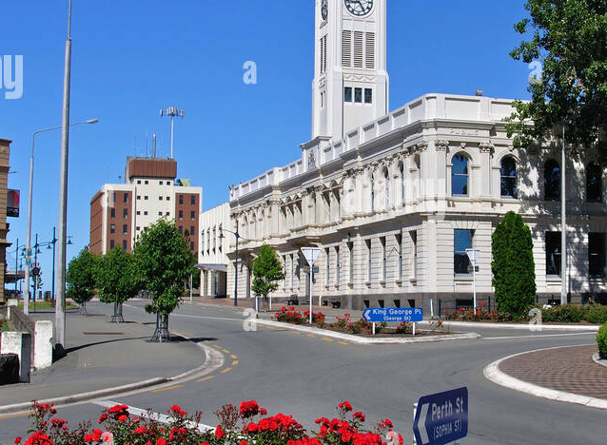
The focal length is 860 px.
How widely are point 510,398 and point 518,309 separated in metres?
27.8

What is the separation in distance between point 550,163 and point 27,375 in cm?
4017

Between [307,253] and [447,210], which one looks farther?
[447,210]

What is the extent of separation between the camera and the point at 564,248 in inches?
1943

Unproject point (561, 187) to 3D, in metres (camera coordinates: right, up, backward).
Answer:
(15.06, 2.04, -48.96)

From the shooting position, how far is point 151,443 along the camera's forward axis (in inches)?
339

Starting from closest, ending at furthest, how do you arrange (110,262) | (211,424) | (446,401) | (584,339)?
(446,401)
(211,424)
(584,339)
(110,262)

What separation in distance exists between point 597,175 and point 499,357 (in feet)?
109

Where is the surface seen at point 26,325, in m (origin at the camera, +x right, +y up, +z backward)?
(-8.03, -3.03, -26.04)

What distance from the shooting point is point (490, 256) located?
5318 cm

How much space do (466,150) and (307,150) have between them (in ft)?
90.2

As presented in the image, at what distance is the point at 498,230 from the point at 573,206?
9.76m

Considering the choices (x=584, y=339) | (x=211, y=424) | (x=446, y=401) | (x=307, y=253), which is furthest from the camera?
(x=307, y=253)

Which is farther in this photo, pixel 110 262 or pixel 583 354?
pixel 110 262

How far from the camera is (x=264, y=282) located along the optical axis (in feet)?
212

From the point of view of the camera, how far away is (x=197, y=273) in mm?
36533

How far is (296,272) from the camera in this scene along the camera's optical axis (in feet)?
252

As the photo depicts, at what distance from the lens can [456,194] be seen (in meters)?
53.3

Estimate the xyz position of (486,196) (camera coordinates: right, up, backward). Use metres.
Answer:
(11.42, 1.64, -52.76)

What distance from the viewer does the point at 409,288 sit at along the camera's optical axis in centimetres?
5481

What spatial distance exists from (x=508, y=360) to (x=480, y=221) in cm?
3055

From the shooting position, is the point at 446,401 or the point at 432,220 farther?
the point at 432,220

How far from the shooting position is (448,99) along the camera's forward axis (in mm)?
52874
